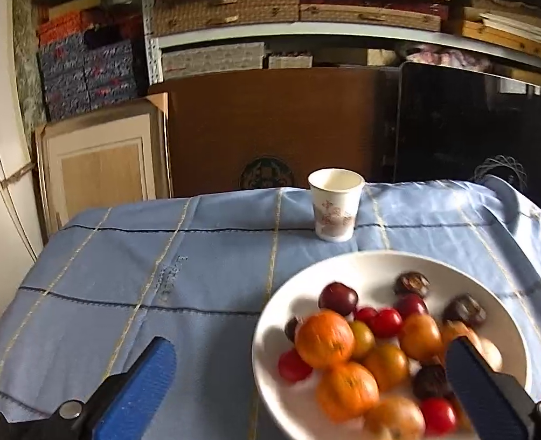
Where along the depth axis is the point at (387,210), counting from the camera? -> 504 mm.
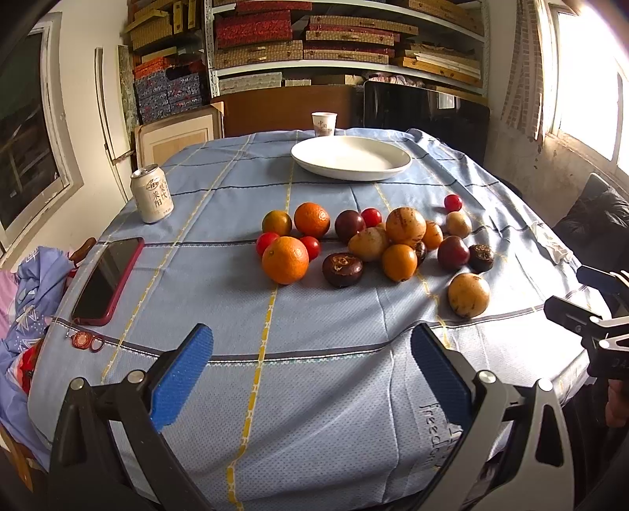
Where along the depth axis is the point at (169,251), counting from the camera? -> 295 mm.
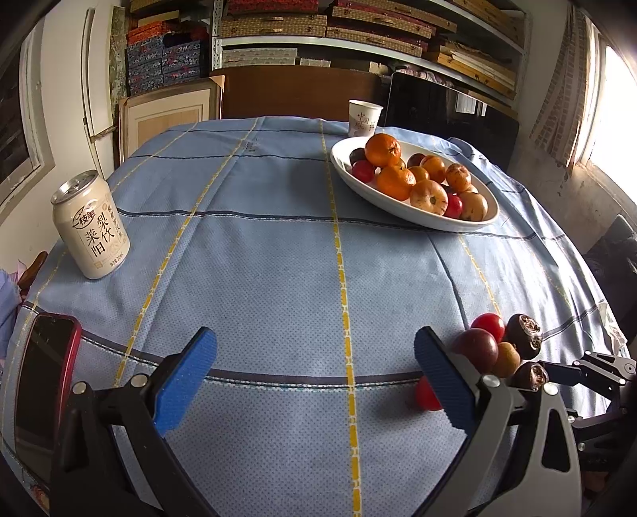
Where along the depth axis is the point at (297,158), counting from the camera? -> 363 mm.
